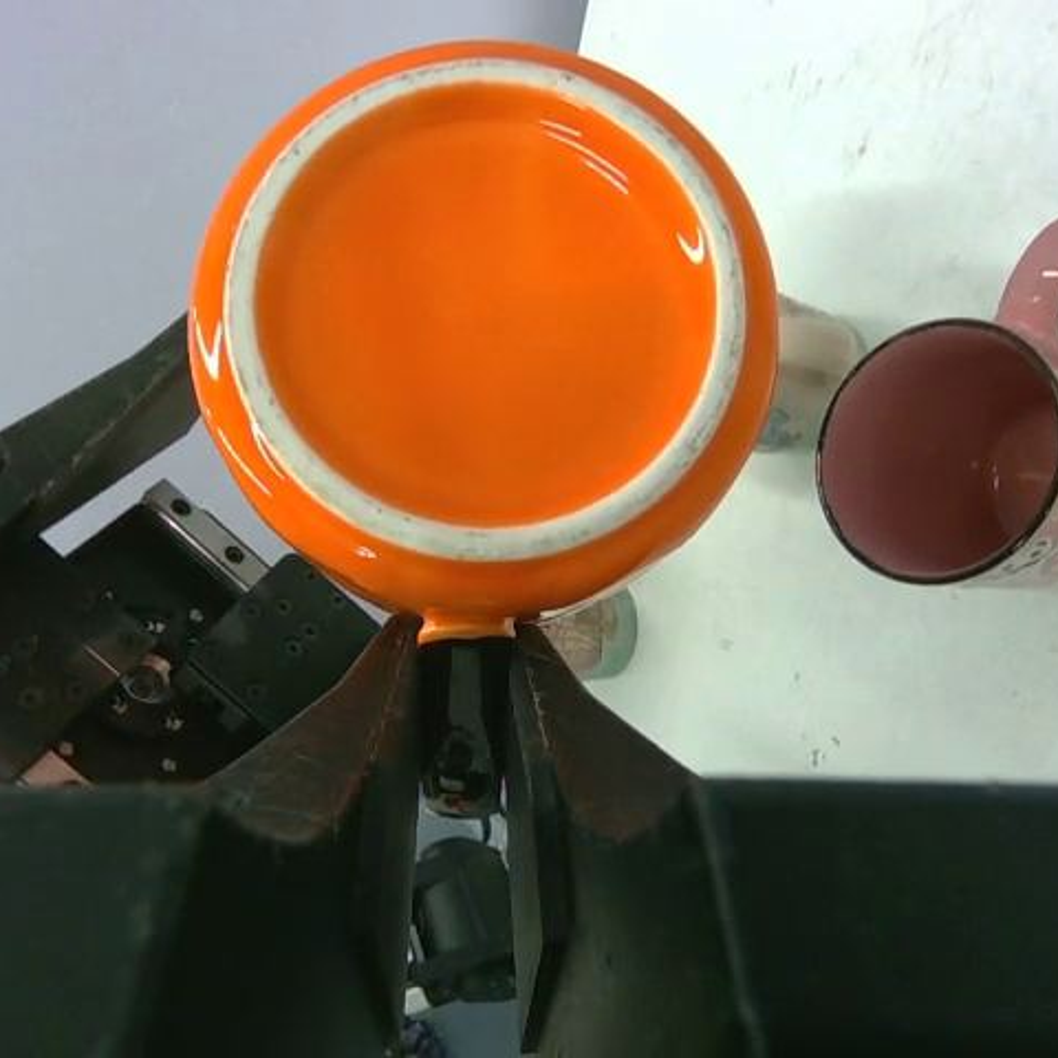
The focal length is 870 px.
If you swept your gaze across the photo from one side edge to the other, which edge, left or right, should you start from to reach the pink mug at column 988, row 457 as late as possible?
Left.

Counting items across the picture from one side, which side, left or right, should you count from for the pink mug at column 988, row 457 to be counted before the orange mug at column 483, row 309?
Right.

If a photographer sorted just the pink mug at column 988, row 457 and the orange mug at column 483, row 309 into near and far layers, would the pink mug at column 988, row 457 go in the foreground or the background?
The background.

